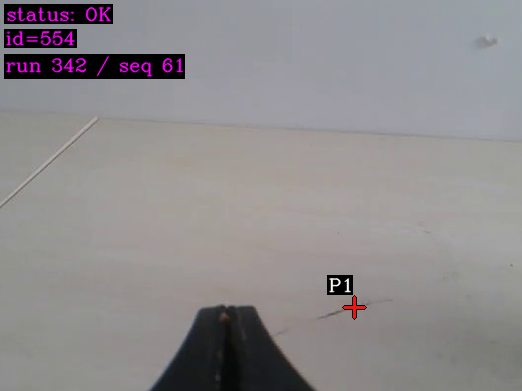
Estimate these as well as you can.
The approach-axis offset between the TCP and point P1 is 9.4 in.
